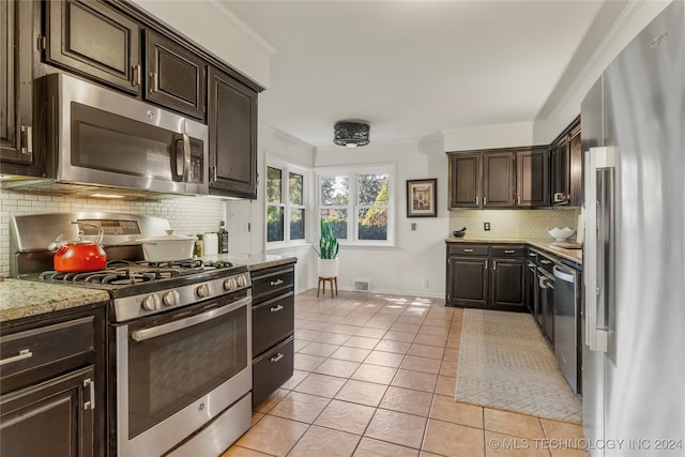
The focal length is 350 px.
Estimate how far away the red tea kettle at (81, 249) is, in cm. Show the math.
Opposite edges: (48, 249), (103, 249)
Physical span ≈ 25.7 cm
Span in the image = 103 - 48 = 55 px
Distance = focal length × physical span / span in the image = 350 × 25.7 / 55 = 163.5 cm
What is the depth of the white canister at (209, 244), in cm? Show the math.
Opposite edges: (210, 232), (210, 256)
Physical span ≈ 18.7 cm
Span in the image = 256 - 232 = 24 px
Distance = focal length × physical span / span in the image = 350 × 18.7 / 24 = 272.7 cm
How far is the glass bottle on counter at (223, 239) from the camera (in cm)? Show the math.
Opposite edges: (222, 220), (224, 253)
Physical span ≈ 27.4 cm
Span in the image = √((224 - 222)² + (253 - 220)²) = 33 px
Distance = focal length × physical span / span in the image = 350 × 27.4 / 33 = 290.6 cm
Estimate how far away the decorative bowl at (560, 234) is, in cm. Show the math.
Opposite edges: (548, 232), (575, 231)
Physical span ≈ 32.9 cm
Span in the image = √((575 - 548)² + (232 - 231)²) = 27 px
Distance = focal length × physical span / span in the image = 350 × 32.9 / 27 = 426.5 cm
